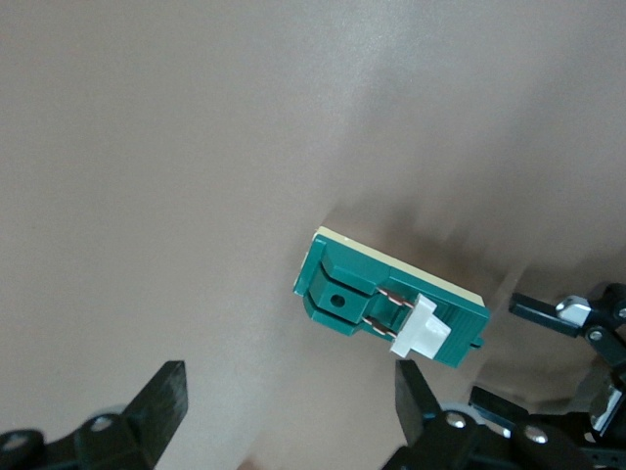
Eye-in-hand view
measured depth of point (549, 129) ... 21.1 cm
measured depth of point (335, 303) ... 22.4 cm
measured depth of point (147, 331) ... 32.2 cm
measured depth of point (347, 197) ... 24.8 cm
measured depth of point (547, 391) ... 26.2 cm
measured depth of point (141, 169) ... 27.4 cm
